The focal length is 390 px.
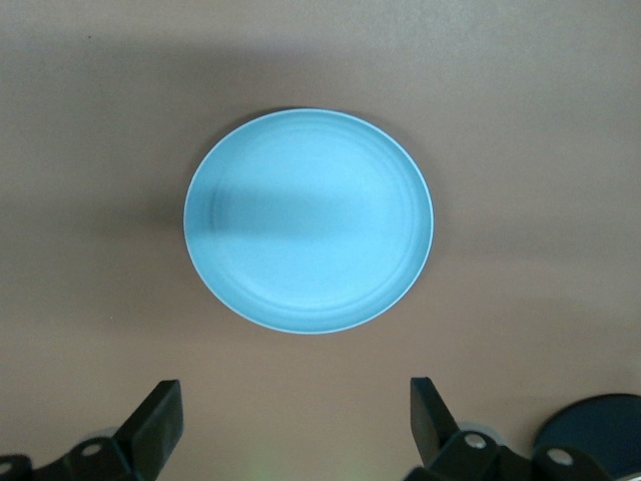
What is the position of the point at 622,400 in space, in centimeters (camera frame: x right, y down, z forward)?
(32.5, 17.2, 41.7)

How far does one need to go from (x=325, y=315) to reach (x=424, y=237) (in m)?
0.115

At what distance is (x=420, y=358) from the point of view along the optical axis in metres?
0.400

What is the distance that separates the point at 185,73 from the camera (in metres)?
0.276

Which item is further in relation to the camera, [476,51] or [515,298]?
[515,298]

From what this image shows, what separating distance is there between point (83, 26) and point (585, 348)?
1.705ft

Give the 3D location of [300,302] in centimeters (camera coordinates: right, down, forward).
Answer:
(-2.0, 5.5, 35.8)

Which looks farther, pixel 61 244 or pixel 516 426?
pixel 516 426

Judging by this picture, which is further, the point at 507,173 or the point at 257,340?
the point at 257,340

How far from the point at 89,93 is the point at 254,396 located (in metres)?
0.328

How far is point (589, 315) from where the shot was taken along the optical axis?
0.374 metres

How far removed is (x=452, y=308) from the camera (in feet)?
1.215

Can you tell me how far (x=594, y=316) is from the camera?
37.4 centimetres

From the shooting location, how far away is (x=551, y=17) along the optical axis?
0.851 feet

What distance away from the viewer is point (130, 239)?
1.109 ft

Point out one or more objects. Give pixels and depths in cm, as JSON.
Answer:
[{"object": "blue plate", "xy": [308, 220], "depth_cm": 32.6}]

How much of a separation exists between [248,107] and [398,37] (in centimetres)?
11.7

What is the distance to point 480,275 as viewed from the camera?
353 mm
